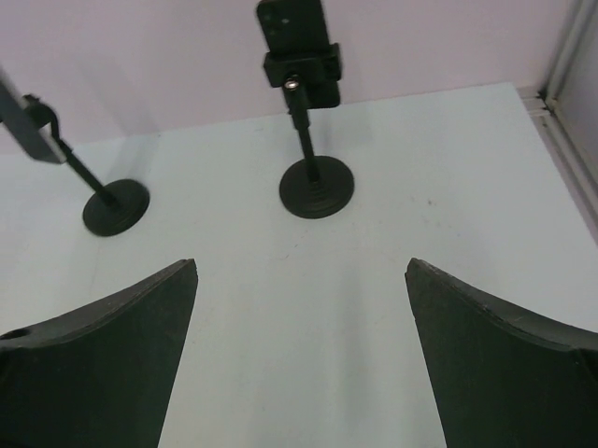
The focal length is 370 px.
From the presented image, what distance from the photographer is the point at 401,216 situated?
49.0 cm

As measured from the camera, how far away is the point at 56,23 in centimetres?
54.9

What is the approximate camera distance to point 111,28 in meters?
0.55

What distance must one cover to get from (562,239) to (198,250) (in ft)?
1.53

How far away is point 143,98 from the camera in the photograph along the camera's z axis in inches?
25.57

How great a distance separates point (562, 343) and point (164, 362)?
10.8 cm

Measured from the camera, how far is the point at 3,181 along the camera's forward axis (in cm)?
72.0

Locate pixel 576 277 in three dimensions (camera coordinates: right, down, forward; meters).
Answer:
(0.302, 0.056, 0.399)

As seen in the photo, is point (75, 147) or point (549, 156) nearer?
point (549, 156)

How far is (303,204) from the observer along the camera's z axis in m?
0.52

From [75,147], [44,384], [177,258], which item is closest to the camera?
[44,384]

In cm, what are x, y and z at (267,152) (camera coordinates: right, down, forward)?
(-6.0, -12.5, 61.5)

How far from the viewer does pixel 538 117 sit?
0.57 meters

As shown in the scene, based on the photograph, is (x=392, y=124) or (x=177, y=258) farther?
(x=392, y=124)

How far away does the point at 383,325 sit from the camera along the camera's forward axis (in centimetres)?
41.0

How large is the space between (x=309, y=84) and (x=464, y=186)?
25.2 centimetres

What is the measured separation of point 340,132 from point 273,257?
0.25 meters
